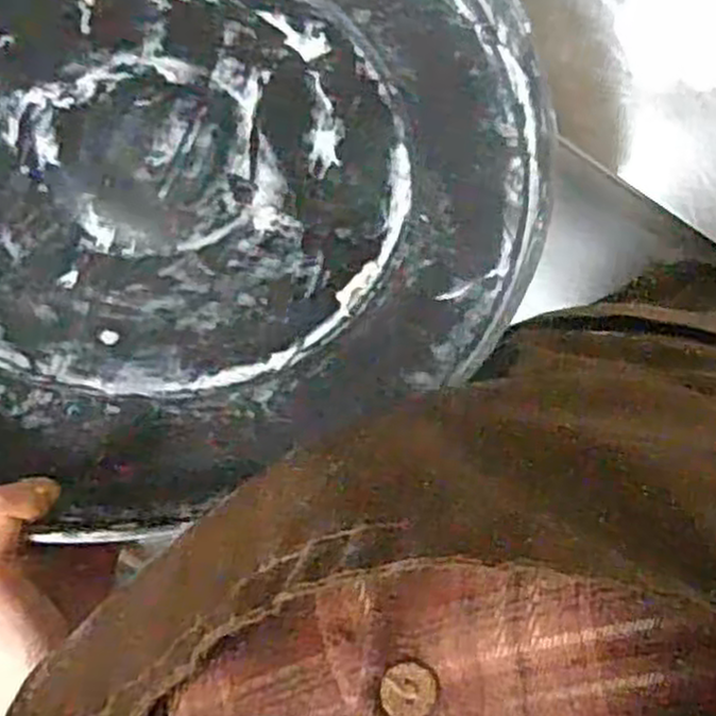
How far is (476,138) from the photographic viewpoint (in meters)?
0.457

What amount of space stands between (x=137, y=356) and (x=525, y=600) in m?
0.302

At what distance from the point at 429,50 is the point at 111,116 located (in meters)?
0.176

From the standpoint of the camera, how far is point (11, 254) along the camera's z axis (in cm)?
44.1

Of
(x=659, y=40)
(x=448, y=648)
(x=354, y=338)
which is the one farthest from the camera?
(x=659, y=40)

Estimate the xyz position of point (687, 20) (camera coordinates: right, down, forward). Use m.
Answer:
(0.217, -0.223, 0.493)

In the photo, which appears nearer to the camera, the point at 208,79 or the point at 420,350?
the point at 420,350

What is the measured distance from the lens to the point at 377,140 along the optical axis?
1.532 feet

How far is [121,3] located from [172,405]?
227mm

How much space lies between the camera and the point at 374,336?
1.409 ft

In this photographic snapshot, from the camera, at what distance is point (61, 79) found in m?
0.463

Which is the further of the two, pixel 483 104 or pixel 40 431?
pixel 483 104

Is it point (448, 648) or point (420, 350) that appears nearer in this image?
point (448, 648)

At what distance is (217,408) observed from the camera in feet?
1.370

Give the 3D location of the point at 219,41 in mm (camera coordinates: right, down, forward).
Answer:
(-71, -175, 478)

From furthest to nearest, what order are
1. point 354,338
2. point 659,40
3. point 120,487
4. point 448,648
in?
point 659,40, point 354,338, point 120,487, point 448,648

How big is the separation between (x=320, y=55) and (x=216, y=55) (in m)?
0.056

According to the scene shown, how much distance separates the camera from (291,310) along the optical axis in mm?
439

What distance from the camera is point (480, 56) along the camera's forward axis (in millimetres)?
464

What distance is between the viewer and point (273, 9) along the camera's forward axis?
48.3 cm

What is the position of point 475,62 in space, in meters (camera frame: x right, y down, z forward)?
(0.071, -0.173, 0.464)

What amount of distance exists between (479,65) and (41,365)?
0.924 feet

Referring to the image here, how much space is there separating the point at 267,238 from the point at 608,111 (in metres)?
0.255
